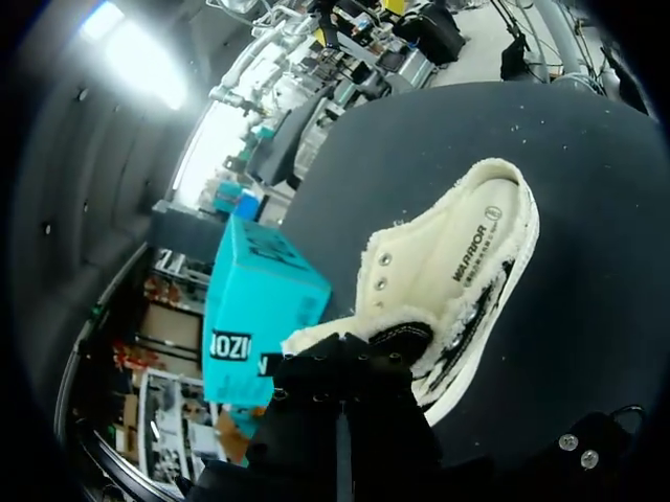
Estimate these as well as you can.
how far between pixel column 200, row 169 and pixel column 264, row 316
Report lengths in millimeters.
Just about 5268 mm.
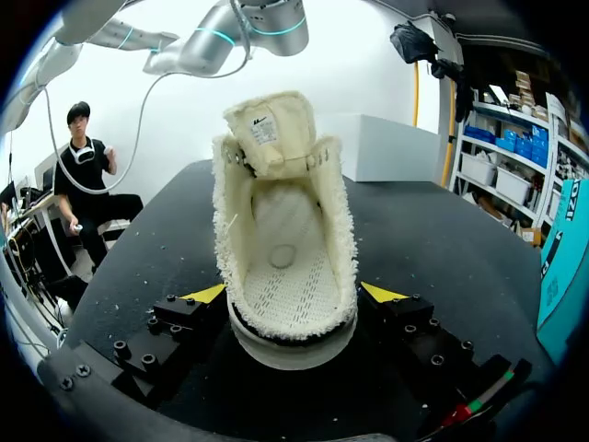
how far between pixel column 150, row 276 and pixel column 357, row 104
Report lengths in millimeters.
Just about 1672 mm.
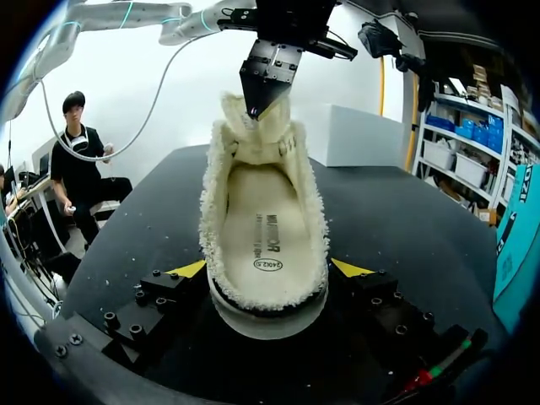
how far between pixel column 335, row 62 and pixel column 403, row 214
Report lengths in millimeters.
Just about 1625 mm.
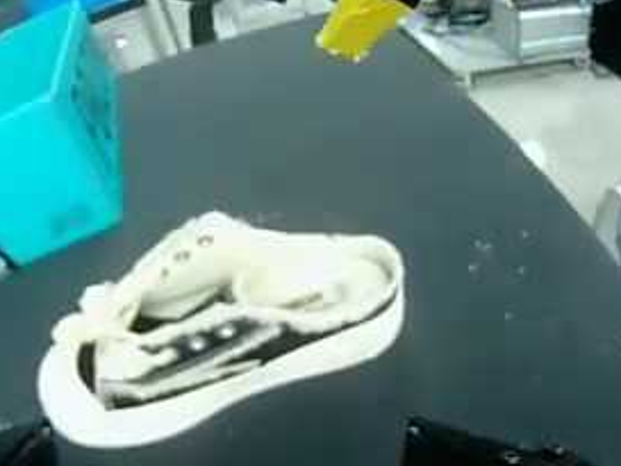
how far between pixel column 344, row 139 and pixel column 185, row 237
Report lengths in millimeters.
Just about 248 mm.
